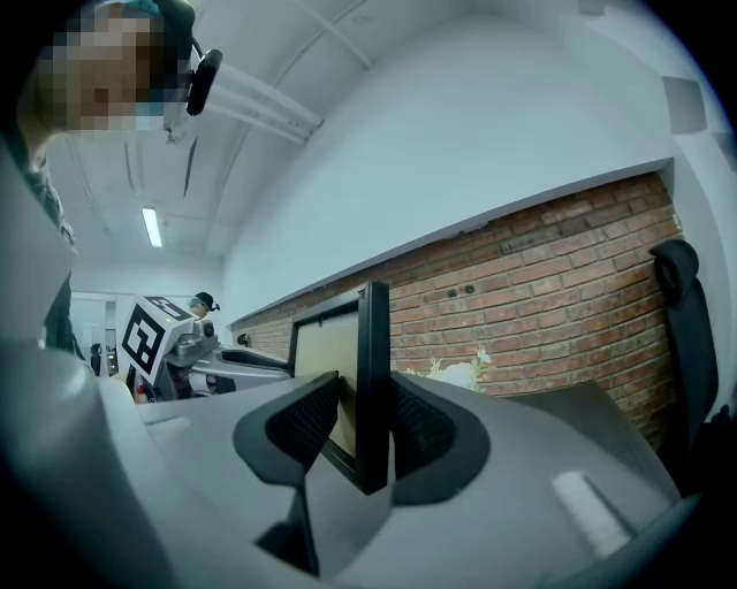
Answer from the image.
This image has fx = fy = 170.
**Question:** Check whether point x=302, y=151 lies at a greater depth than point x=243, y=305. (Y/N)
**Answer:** N

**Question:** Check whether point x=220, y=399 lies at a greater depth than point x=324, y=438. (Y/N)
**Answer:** N

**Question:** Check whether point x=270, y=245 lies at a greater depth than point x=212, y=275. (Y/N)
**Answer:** N

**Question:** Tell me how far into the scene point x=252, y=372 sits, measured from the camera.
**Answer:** Its depth is about 0.15 m.

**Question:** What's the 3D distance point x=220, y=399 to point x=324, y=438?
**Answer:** That's roughly 0.07 m.

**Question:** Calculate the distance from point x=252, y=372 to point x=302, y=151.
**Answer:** Somewhere around 1.81 m.

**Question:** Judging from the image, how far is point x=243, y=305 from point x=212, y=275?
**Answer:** Just about 2.04 m.

